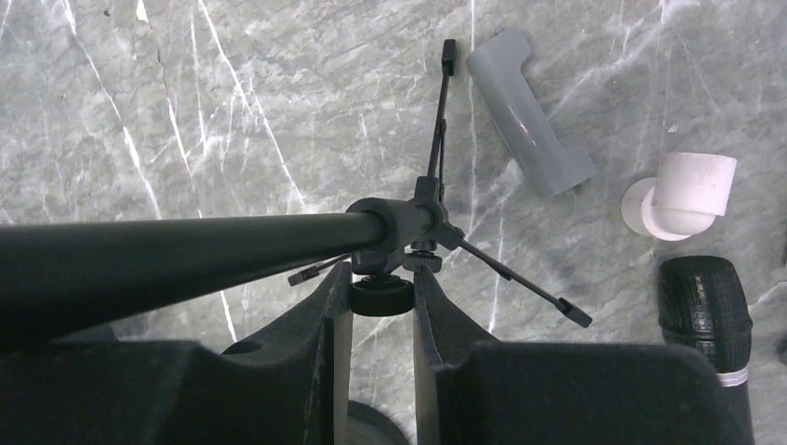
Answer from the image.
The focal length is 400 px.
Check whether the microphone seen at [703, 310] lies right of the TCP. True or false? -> true
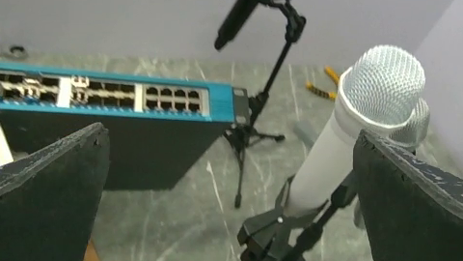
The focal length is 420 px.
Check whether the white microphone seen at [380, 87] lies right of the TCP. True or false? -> true
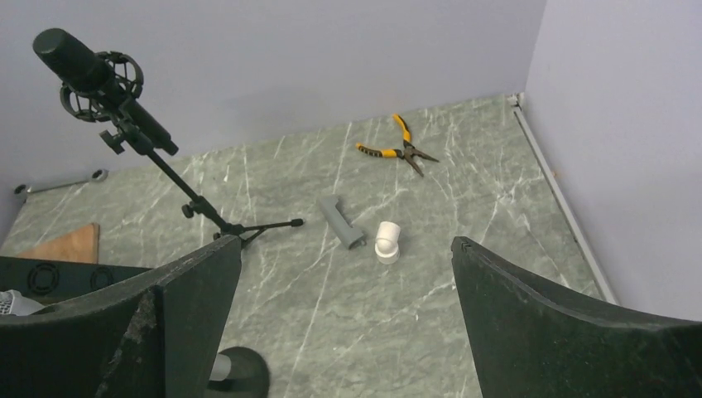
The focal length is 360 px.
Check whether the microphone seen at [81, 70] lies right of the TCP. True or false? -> false
